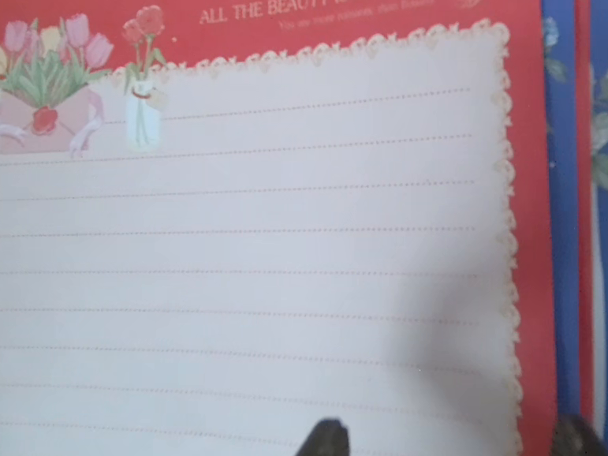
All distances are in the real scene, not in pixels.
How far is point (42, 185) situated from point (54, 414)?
0.052m

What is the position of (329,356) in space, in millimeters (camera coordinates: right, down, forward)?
(7, 26, 123)

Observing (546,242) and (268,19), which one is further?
(268,19)

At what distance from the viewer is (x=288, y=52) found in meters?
0.121

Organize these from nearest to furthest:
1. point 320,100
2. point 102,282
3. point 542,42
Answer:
1. point 542,42
2. point 320,100
3. point 102,282

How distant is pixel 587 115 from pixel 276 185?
0.227 feet

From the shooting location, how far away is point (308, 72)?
0.119 meters

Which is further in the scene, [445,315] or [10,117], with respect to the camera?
[10,117]

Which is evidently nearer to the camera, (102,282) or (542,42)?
(542,42)

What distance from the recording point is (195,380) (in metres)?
0.138

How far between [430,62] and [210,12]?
0.056 m

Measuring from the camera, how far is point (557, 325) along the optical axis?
0.325ft

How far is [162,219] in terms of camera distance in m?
0.139

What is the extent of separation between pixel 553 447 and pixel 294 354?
0.188 feet

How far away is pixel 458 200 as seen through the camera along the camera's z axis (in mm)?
106

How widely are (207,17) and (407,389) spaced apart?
0.091 m

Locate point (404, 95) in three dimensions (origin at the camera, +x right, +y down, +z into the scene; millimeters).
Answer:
(22, -26, 109)

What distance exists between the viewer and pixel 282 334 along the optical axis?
0.127m

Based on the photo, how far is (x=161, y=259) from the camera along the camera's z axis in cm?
14.0

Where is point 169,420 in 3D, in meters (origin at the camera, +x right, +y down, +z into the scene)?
(-0.029, 0.040, 0.141)

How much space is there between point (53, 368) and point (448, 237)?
0.103 metres

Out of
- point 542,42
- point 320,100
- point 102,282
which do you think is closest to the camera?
point 542,42

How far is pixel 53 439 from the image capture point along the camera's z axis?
0.154 meters
